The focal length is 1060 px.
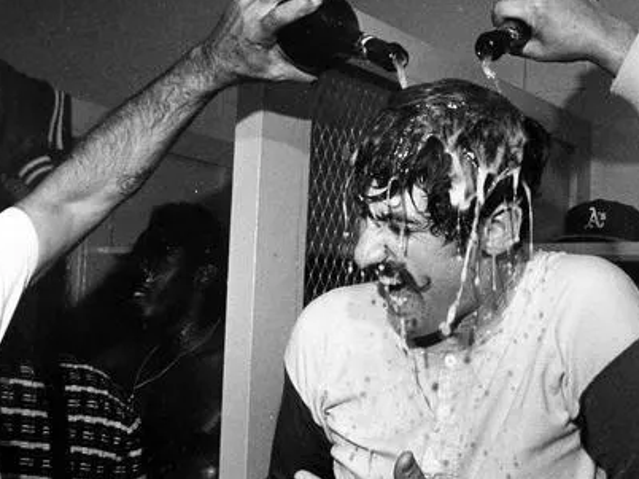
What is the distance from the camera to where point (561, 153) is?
8.53ft

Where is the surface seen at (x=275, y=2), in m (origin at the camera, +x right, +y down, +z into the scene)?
(-0.05, -0.29, 1.30)

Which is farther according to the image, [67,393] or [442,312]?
[67,393]

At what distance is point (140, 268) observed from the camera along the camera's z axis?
248cm

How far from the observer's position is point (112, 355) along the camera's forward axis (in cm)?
243

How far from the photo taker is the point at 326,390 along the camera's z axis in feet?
4.23

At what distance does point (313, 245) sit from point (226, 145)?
57.4 inches

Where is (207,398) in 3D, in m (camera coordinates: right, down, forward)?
(-0.25, 0.36, 2.44)

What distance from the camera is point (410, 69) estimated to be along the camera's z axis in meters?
1.51

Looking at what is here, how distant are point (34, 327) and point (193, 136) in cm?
65

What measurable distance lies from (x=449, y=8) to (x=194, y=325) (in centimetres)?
119

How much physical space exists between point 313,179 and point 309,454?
1.22ft

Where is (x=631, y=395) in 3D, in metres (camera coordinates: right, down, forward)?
(0.34, 0.17, 1.14)

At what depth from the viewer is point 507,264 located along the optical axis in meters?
1.30

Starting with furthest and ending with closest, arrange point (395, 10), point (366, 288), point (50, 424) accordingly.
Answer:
point (395, 10) → point (50, 424) → point (366, 288)

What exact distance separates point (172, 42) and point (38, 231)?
2236mm

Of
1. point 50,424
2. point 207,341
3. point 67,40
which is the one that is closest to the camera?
point 50,424

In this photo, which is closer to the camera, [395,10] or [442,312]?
[442,312]

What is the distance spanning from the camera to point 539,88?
2822 millimetres

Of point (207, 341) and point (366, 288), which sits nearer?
point (366, 288)

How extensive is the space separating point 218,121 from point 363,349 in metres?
2.30

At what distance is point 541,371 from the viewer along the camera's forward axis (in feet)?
3.95

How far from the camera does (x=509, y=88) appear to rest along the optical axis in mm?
2190
